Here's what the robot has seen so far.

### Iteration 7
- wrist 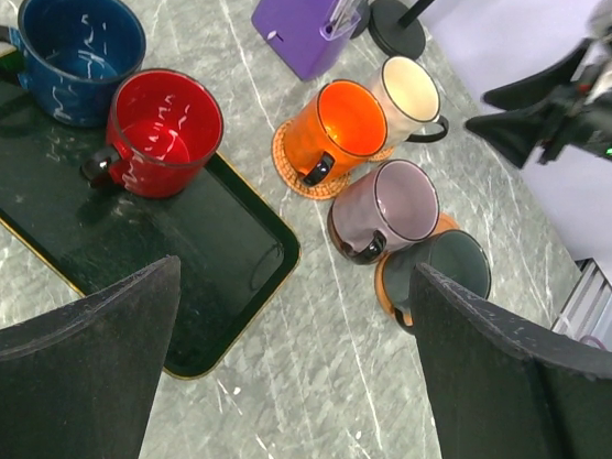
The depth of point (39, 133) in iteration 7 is 37.5 cm.

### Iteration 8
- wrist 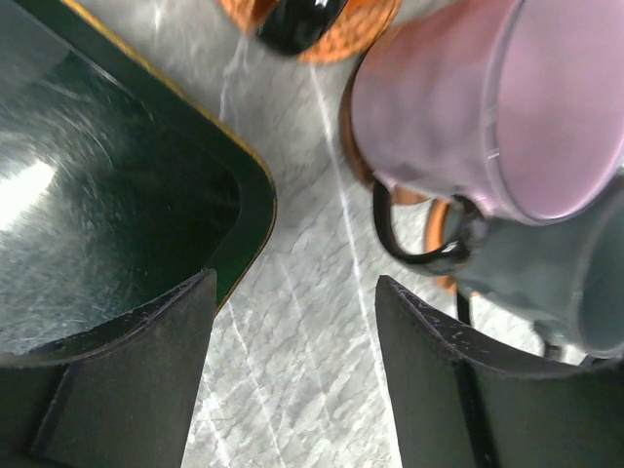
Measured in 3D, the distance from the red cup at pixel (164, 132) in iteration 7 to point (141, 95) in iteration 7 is 5.4 cm.
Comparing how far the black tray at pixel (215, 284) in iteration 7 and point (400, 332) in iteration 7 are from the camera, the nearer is the black tray at pixel (215, 284) in iteration 7.
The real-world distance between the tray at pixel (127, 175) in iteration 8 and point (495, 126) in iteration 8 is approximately 13.8 cm.
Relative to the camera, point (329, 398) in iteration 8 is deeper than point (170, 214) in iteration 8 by 6.7 cm.
